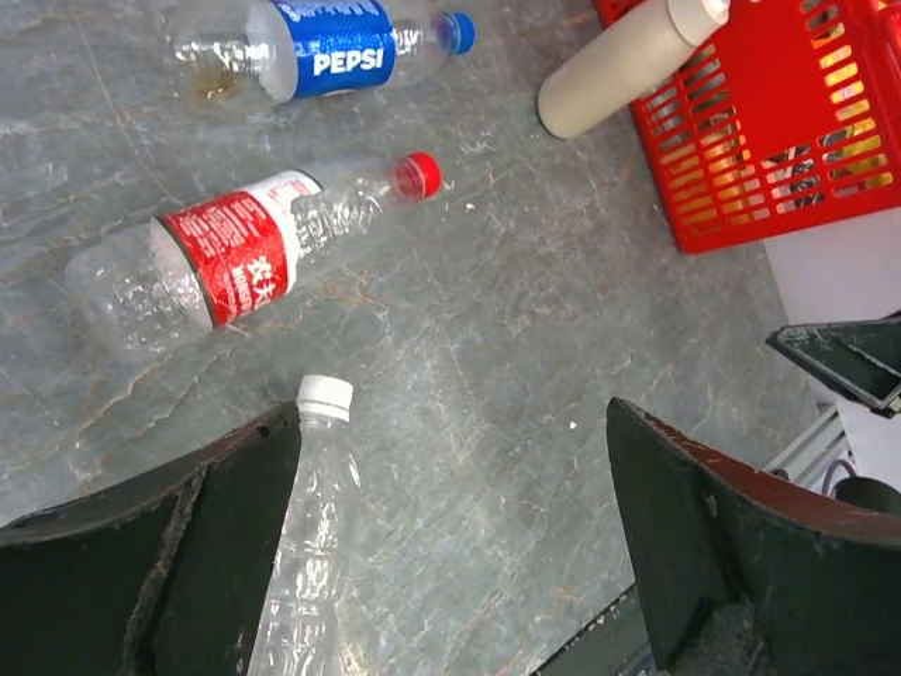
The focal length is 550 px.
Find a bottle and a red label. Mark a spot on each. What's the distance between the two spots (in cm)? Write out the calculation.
Bottle: at (179, 275), depth ≈ 25.8 cm
Red label: at (230, 238), depth ≈ 27.3 cm
Difference across the image ≈ 2.7 cm
Depth difference = 27.3 − 25.8 = 1.5 cm
Straight-line distance = √(difference across the image² + depth difference²) = √(2.7² + 1.5²) = 3.1 cm
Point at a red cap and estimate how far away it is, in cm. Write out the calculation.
Location: (417, 169)
Opposite edges: (415, 152), (423, 199)
Size in pixels = √((423 − 415)² + (199 − 152)²) = 48 px
Actual size ≈ 3.2 cm
Distance = focal length × actual size / size in pixels = 550 × 3.2 / 48 = 36.7 cm
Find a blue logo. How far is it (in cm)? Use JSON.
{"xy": [345, 49], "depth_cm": 34.3}
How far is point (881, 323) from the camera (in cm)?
38.0
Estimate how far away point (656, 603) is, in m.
0.112
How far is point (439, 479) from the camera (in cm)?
38.7
